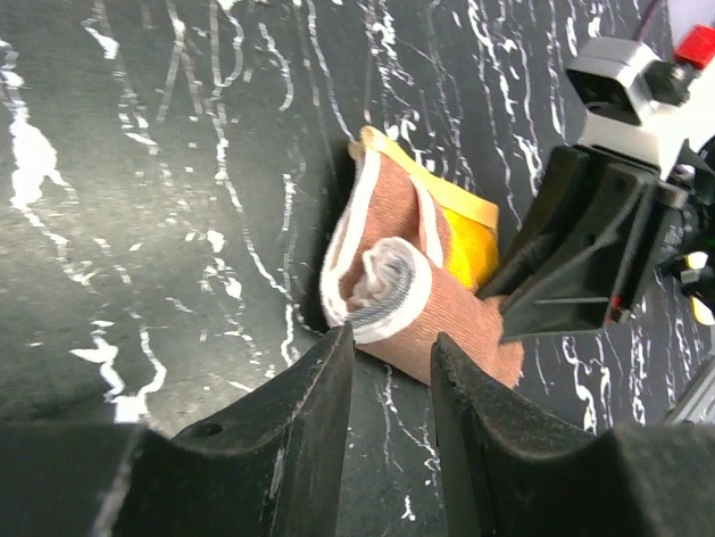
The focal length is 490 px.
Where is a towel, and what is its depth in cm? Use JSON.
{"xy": [406, 239], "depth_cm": 25.9}
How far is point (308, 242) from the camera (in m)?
0.240
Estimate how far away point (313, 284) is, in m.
0.242
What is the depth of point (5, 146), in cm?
16.1
